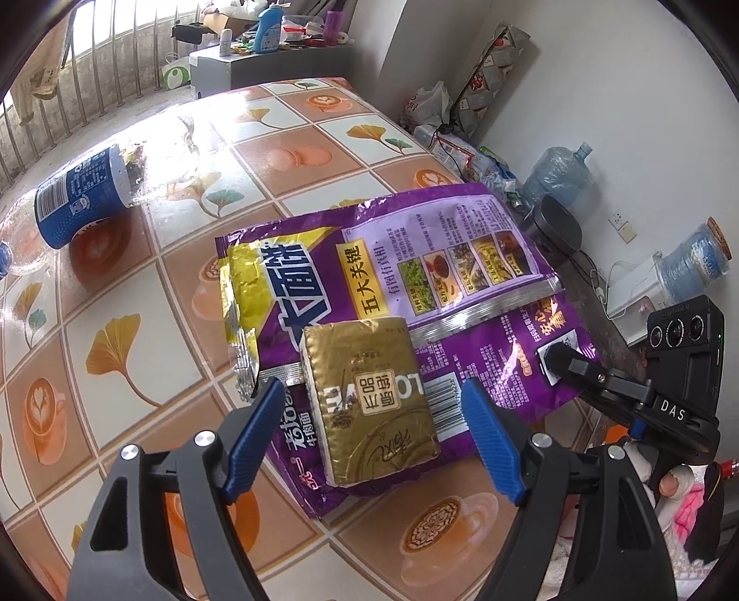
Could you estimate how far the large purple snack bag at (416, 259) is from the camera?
The large purple snack bag at (416, 259) sits about 0.176 m away.
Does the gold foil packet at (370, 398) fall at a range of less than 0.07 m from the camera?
no
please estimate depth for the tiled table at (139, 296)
Its depth is about 0.141 m.
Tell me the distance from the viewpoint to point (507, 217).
Maybe 0.181 m.
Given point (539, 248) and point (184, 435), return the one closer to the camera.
Going with point (184, 435).
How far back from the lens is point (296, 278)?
Approximately 0.162 m.
